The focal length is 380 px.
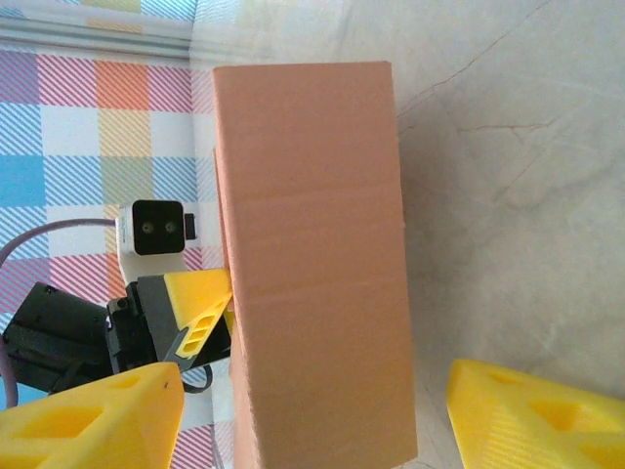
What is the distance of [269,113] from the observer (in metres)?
0.077

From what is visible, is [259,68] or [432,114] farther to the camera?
[432,114]

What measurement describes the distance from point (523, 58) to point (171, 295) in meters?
0.199

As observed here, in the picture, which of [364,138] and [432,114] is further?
[432,114]

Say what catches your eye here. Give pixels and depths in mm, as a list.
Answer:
- box (309, 225): 80 mm

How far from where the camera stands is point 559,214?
0.266ft

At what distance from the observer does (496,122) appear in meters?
0.094

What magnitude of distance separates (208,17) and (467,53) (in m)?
0.463

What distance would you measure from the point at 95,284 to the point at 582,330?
74.3 centimetres

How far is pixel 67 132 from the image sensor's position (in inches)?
26.30

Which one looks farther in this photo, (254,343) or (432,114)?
(432,114)

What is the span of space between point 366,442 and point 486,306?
46 millimetres

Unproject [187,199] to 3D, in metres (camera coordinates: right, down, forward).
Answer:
(-0.232, -0.070, 0.740)

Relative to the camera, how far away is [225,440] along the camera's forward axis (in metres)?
0.590

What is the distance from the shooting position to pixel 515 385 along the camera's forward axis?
0.075 m

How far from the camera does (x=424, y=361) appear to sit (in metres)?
0.126

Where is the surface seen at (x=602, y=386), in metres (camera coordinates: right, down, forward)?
(0.058, 0.030, 0.075)

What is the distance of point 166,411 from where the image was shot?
0.085 metres
